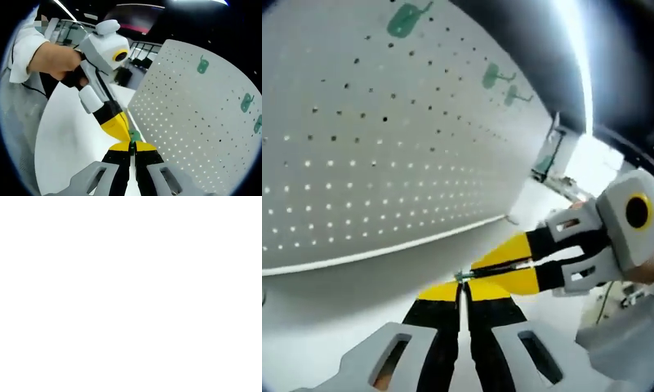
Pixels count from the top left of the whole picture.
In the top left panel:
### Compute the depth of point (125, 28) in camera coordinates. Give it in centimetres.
51.3 centimetres

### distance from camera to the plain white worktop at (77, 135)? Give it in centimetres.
19.6 centimetres

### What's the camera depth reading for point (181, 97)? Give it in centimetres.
21.2 centimetres

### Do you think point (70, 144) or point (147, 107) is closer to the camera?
point (70, 144)

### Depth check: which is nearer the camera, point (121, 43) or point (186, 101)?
point (121, 43)

